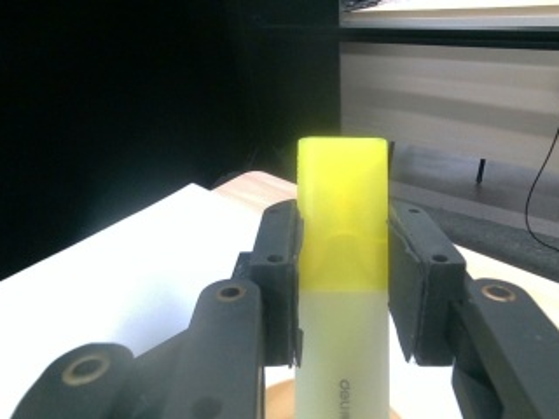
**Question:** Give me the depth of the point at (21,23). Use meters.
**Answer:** 0.774 meters or so.

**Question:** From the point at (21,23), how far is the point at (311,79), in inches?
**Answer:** 28.4 inches

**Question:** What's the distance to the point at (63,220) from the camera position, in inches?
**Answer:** Estimated at 35.4 inches.

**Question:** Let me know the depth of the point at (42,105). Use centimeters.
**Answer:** Depth: 82.3 centimeters.

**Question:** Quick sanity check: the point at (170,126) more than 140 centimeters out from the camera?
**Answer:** nope

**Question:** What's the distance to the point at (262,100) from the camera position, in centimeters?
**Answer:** Somewhere near 125.5 centimeters.

